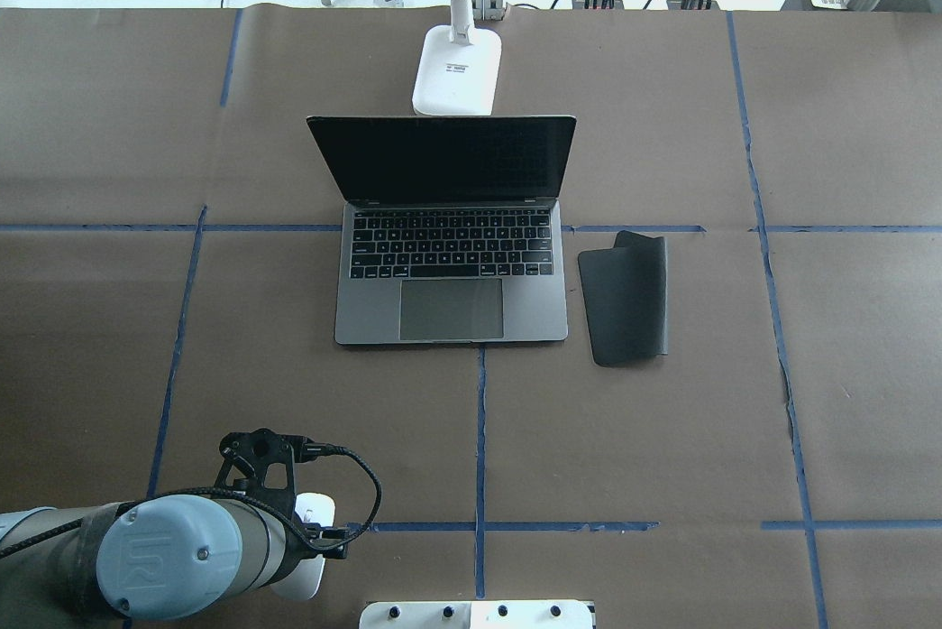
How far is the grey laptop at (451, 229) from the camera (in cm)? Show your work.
Physical span ≈ 31.0 cm
Opposite edges: (341, 229), (561, 229)
Span in the image = 561 - 341 = 220 px
Focal length ≈ 630 px
Distance from the camera = focal length × physical span / span in the image = 630 × 31.0 / 220 = 88.8 cm
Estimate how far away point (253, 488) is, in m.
0.558
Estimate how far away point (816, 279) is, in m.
0.871
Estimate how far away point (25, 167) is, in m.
0.929
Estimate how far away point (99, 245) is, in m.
0.885
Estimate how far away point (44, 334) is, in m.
0.832
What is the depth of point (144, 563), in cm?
39.6
